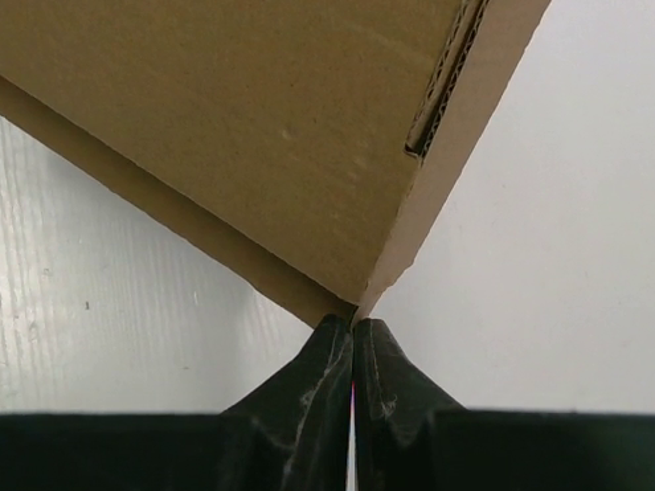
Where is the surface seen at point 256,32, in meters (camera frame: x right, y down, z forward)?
(-0.014, -0.043, 0.106)

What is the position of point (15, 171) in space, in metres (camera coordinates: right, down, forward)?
(-0.167, -0.040, 0.289)

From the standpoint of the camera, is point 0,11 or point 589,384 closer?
point 0,11

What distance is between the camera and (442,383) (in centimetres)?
34.0

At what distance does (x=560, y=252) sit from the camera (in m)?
0.379

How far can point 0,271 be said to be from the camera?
0.281 m

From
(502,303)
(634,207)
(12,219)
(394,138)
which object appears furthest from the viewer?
(634,207)

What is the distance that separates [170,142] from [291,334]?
7.89 inches

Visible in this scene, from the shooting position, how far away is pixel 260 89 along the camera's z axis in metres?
0.113

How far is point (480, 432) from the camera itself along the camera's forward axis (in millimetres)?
32

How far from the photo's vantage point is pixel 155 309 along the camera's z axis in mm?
299

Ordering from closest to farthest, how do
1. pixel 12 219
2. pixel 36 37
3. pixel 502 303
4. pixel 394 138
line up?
pixel 394 138
pixel 36 37
pixel 12 219
pixel 502 303

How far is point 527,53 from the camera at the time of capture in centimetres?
39.5

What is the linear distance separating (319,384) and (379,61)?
60 mm

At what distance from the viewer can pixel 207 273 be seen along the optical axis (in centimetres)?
30.9

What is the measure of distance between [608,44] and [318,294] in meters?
0.403

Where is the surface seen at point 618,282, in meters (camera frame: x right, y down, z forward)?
(0.228, 0.029, 0.391)

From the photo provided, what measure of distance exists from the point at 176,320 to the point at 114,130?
178 mm

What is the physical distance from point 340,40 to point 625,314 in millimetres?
382

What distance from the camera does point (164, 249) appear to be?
0.304 metres

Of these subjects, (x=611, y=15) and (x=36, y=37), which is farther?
(x=611, y=15)

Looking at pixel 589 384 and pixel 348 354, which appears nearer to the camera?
pixel 348 354

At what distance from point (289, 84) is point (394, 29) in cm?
2.6
